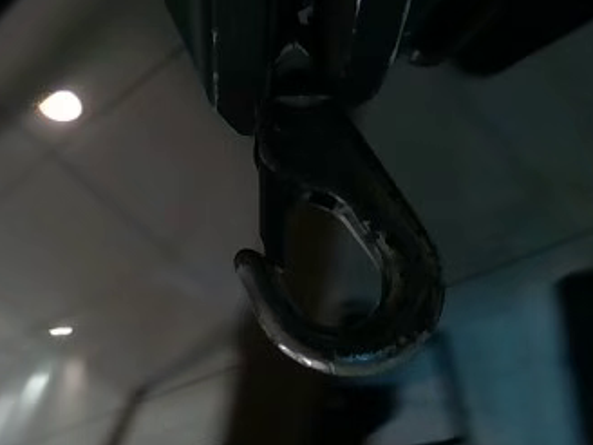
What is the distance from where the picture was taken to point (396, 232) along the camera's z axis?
0.290ft

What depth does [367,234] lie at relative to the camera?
3.53 inches

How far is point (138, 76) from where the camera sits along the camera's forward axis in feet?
3.37

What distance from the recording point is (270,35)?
80 mm

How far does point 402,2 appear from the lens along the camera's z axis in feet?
0.25

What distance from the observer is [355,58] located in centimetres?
8.3

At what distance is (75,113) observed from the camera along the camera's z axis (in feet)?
3.60

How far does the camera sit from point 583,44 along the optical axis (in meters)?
0.91

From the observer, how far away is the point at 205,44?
0.08m
